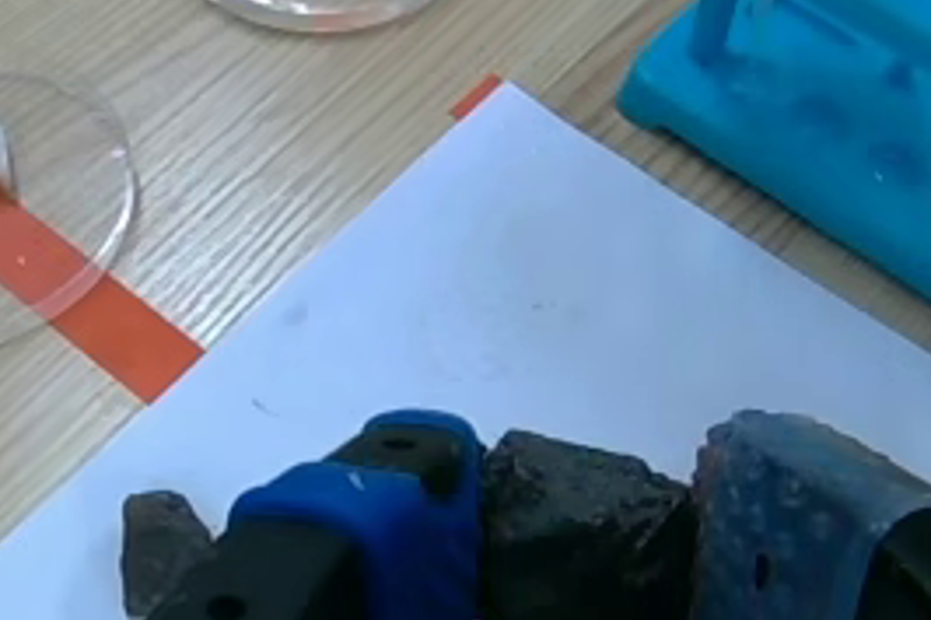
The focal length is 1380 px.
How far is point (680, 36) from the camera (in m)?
0.37
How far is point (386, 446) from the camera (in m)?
0.14
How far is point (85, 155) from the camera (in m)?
0.37
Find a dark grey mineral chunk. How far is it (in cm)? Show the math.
Pixel: (586, 534)
Opposite edges: (481, 583), (691, 590)
Apparent span = √((691 − 481)² + (590 − 583)²) = 210 px
Physical span ≈ 2.2 cm
Depth = focal length × physical span / apparent span = 1380 × 2.2 / 210 = 14.5 cm
